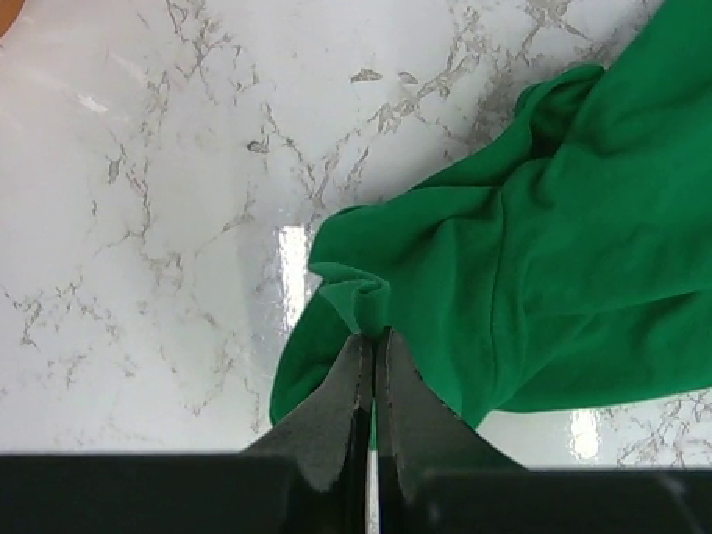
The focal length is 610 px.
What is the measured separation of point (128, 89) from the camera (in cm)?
30.1

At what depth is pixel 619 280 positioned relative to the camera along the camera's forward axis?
260 millimetres

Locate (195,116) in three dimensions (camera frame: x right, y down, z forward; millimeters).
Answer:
(-77, -73, 300)

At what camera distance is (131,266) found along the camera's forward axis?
12.20 inches

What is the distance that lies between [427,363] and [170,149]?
0.162 meters

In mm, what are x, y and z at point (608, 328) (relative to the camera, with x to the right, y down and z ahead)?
(120, 29, 285)

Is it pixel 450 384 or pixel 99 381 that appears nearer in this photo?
pixel 450 384

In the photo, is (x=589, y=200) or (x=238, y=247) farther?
(x=238, y=247)

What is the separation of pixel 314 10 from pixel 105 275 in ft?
0.545

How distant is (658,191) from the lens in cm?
25.6

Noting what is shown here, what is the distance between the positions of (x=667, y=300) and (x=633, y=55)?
0.113 m

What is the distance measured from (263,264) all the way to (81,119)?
4.47 inches

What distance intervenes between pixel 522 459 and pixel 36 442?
0.826 ft

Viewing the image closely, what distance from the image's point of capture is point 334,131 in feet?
0.974

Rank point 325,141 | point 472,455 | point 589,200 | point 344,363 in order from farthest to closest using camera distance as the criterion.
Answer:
point 325,141 → point 589,200 → point 344,363 → point 472,455

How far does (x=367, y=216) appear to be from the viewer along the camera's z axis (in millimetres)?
274

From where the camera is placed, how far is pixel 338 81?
0.966ft

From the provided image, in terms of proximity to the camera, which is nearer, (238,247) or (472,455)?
(472,455)

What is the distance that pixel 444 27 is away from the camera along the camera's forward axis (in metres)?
0.289

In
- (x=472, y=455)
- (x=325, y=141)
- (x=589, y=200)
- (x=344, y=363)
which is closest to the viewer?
(x=472, y=455)

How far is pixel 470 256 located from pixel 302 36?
0.133 metres

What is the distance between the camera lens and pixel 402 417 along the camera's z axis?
92mm

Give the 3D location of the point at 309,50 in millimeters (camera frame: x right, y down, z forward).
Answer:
(-22, -103, 294)
